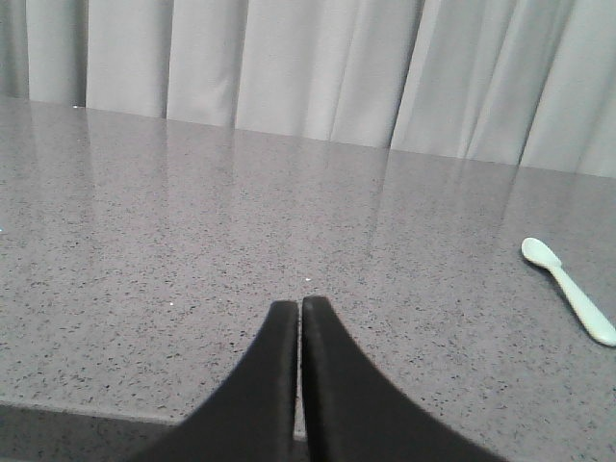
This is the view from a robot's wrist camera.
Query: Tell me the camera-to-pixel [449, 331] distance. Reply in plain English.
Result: Pixel [449, 331] sits about 33.6 cm away.
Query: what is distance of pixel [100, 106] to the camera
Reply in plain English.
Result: Pixel [100, 106] sits about 83.0 cm away.
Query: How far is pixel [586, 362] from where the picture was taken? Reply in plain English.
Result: Estimated at 32.3 cm.
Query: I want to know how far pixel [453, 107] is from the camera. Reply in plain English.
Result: Pixel [453, 107] sits about 81.8 cm away.
